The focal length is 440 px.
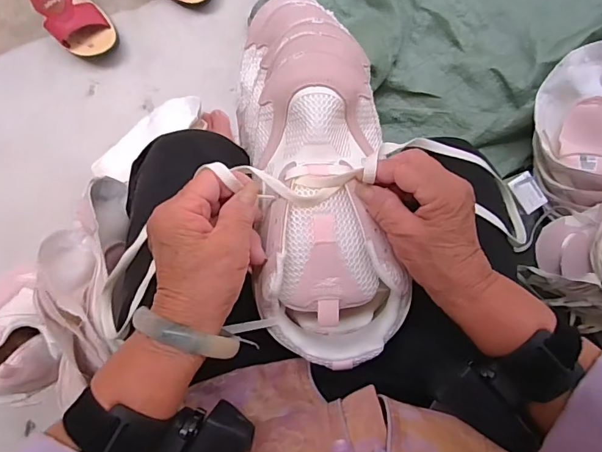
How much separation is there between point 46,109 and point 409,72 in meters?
0.618

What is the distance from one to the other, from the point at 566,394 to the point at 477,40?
27.13 inches

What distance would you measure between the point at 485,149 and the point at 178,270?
0.644 metres

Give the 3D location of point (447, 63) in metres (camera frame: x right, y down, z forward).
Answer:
(0.263, -0.288, 0.759)

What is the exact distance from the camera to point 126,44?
78.3 cm

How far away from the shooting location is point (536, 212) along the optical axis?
72.4cm

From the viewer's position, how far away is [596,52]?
613 mm

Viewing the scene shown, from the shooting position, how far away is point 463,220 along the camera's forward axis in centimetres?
27.9

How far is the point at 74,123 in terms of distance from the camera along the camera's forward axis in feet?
2.543

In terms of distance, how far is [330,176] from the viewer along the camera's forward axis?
12.76 inches

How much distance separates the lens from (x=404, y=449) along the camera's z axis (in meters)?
0.236

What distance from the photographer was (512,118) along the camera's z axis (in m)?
0.694

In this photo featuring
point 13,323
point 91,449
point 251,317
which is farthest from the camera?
point 13,323

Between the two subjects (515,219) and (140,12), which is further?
(140,12)

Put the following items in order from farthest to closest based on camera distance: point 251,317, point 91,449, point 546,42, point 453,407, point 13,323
point 546,42, point 13,323, point 251,317, point 453,407, point 91,449

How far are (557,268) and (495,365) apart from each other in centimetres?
41.7

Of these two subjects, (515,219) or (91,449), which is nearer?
(91,449)

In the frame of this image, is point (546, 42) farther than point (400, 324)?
Yes

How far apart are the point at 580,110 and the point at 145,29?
0.722m

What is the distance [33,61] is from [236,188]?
67.1 cm

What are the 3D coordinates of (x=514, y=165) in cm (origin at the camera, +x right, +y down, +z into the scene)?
(36.8, -10.3, 72.3)

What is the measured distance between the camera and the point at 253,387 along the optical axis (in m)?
0.344

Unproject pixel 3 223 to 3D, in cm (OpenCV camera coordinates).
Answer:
(-48.5, -0.3, 77.8)
